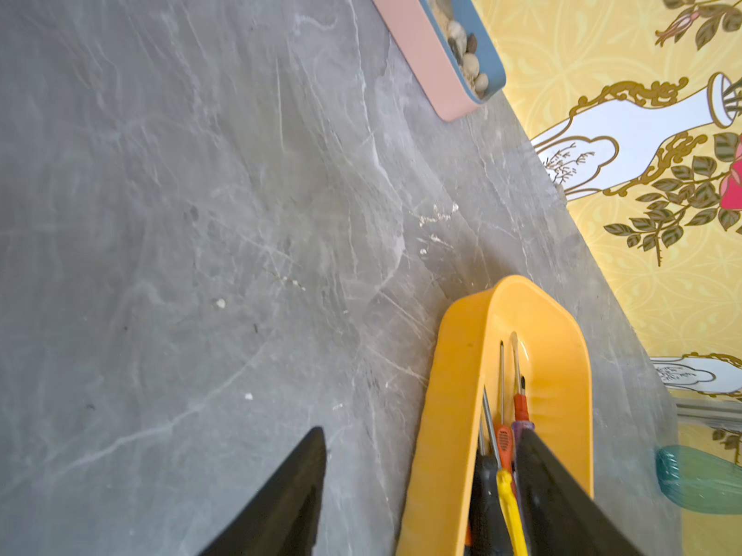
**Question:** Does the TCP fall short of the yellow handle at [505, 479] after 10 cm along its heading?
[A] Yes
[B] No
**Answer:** [B] No

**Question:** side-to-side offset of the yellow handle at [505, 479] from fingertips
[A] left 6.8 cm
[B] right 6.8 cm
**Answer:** [B] right 6.8 cm

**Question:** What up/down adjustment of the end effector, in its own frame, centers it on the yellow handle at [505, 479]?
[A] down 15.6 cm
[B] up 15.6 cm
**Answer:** [A] down 15.6 cm

